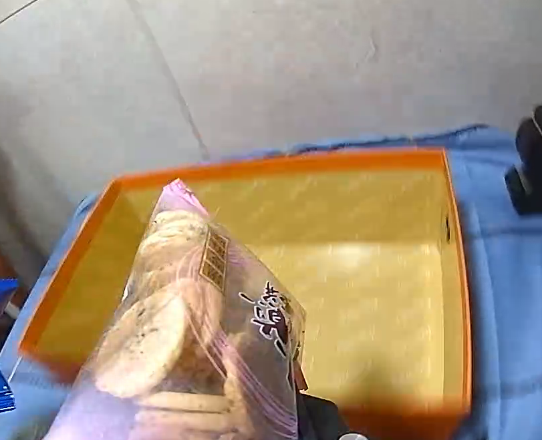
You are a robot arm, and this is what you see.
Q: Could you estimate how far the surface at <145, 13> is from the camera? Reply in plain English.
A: The surface at <145, 13> sits 397 mm from the camera.
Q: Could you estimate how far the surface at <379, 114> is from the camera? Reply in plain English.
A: The surface at <379, 114> sits 452 mm from the camera.
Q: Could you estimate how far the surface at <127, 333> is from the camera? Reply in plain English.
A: The surface at <127, 333> sits 77 mm from the camera.
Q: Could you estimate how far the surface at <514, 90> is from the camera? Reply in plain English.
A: The surface at <514, 90> sits 389 mm from the camera.
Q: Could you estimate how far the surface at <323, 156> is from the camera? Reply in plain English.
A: The surface at <323, 156> sits 354 mm from the camera.
